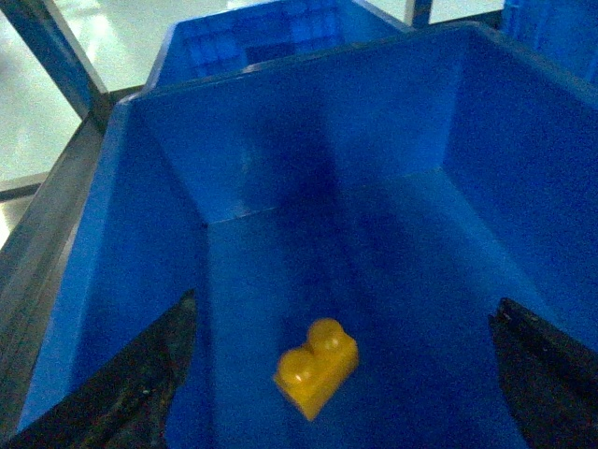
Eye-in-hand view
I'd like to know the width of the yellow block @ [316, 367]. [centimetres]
I'd estimate 6.2 centimeters.
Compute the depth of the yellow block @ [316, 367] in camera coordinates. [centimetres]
Looks like 27.4 centimeters.
